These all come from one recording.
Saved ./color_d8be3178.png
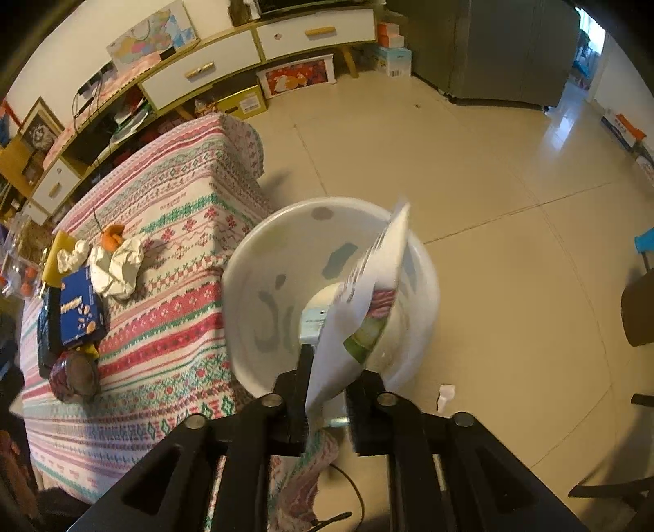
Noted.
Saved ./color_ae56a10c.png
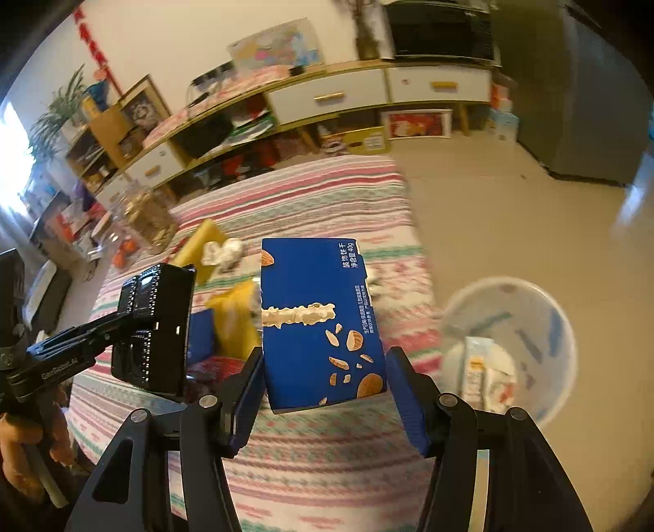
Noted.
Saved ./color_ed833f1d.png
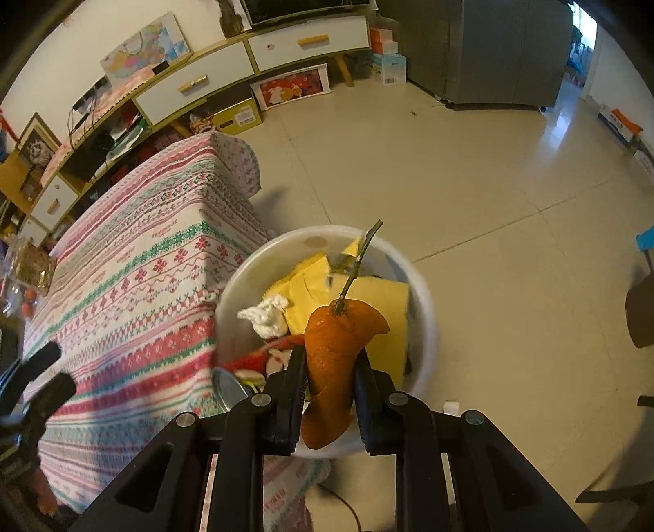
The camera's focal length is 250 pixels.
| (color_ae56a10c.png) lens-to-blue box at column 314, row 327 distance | 11.7 centimetres |
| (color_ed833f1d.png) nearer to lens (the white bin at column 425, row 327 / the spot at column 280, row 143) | the white bin at column 425, row 327 |
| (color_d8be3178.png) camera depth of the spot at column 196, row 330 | 18.5 centimetres |
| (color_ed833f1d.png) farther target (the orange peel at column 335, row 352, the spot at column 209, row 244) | the spot at column 209, row 244 |
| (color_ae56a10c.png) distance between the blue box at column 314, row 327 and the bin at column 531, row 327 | 31.8 centimetres |
